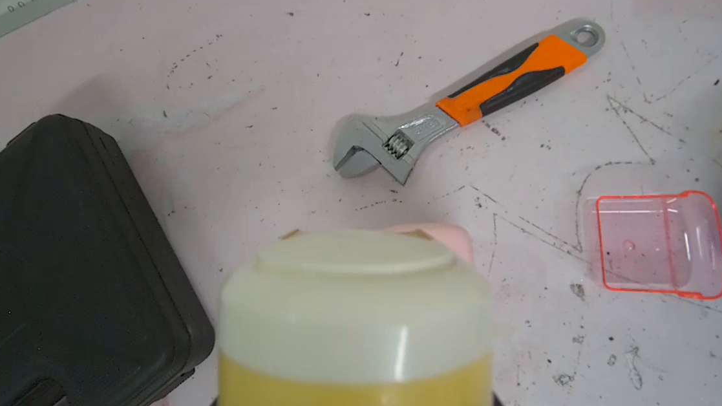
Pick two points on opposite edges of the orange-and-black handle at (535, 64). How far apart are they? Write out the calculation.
Physical size ~ 12.0 cm
Edge pixels: (448, 114), (599, 28)
Size in pixels = sqrt((599 - 448)**2 + (114 - 28)**2) = 174 px
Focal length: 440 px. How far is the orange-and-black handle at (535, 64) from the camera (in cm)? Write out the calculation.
Distance from the camera = focal length * physical size / size in pixels = 440 * 12.0 / 174 = 30.3 cm
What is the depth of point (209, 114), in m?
0.35
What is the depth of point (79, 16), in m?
0.39
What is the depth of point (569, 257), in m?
0.28
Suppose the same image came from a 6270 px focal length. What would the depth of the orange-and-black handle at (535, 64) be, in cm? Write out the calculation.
Distance from the camera = focal length * physical size / size in pixels = 6270 * 12.0 / 174 = 432.4 cm
